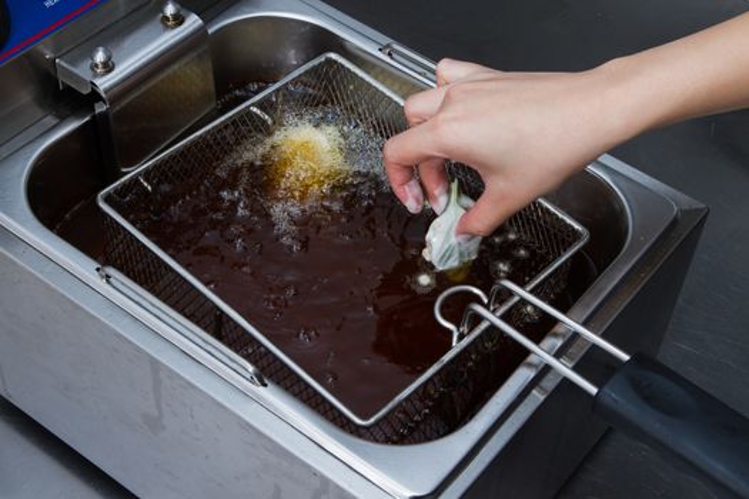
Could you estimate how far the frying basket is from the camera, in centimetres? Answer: 75
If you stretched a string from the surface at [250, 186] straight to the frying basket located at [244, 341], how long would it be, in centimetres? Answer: 10
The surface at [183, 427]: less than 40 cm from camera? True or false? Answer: false
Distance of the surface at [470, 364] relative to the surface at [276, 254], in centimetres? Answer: 11
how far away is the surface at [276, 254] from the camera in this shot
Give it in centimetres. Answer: 79
